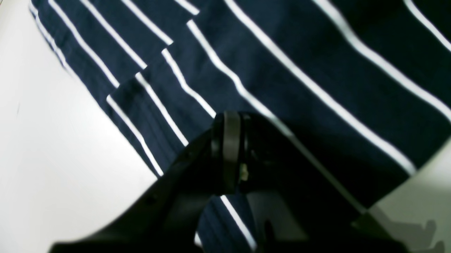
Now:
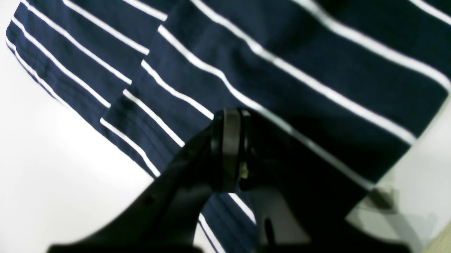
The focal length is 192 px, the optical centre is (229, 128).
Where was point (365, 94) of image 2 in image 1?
moved
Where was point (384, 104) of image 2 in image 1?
moved
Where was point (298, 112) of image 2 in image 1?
moved
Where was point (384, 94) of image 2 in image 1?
moved
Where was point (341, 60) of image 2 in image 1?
moved
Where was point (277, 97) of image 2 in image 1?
moved
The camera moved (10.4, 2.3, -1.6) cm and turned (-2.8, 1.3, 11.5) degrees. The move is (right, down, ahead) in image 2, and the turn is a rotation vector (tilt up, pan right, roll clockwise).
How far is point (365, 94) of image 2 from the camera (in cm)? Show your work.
In image 1: it moved, so can't triangulate
Estimated depth ≈ 9.7 cm
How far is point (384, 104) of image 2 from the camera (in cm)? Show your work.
In image 1: it moved, so can't triangulate
Estimated depth ≈ 9.7 cm
